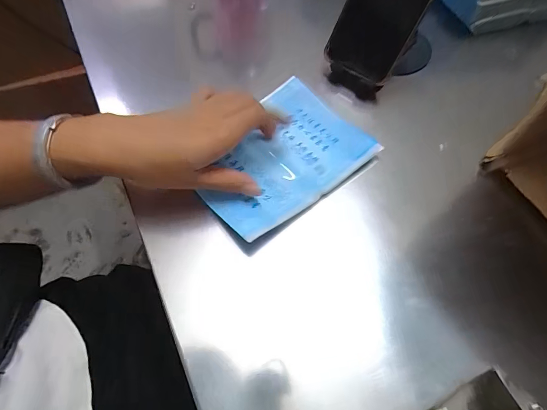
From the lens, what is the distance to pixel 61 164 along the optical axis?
248 millimetres

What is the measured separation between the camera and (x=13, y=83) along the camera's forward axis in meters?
0.862

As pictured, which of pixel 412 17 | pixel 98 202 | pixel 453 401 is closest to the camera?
pixel 453 401

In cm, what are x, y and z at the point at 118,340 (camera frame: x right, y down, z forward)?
(-18.7, 16.3, 39.9)

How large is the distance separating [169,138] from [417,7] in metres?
0.265

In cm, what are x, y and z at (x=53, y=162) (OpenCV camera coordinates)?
(-16.5, -3.2, 24.9)

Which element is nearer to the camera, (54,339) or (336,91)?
(54,339)

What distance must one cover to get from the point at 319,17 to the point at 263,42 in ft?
0.399

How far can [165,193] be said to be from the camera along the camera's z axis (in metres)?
0.287

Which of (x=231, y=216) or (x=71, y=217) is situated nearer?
(x=231, y=216)

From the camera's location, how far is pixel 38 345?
302 millimetres

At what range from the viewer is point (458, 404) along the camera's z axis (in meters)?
0.254

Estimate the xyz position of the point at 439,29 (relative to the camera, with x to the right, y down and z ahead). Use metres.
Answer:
(0.191, -0.202, 0.383)

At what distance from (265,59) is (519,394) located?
72.8 cm

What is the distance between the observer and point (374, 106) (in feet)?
1.208

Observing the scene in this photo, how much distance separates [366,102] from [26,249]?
16.01 inches

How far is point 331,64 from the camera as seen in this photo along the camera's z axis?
1.220 ft

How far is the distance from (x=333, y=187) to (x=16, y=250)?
341 millimetres

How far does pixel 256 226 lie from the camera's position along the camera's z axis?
0.879 ft

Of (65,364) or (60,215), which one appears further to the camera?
(60,215)

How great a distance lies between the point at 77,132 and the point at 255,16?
43.3 cm

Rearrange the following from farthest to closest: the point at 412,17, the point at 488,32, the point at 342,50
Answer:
the point at 488,32 → the point at 342,50 → the point at 412,17

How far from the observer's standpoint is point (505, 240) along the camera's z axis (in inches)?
11.08
